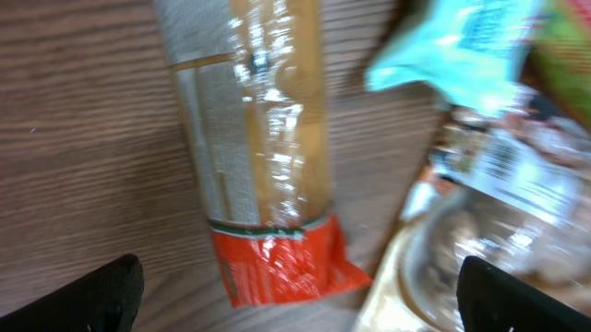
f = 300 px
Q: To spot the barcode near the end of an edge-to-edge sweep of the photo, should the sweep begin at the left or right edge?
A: left
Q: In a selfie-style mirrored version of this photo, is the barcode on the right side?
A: no
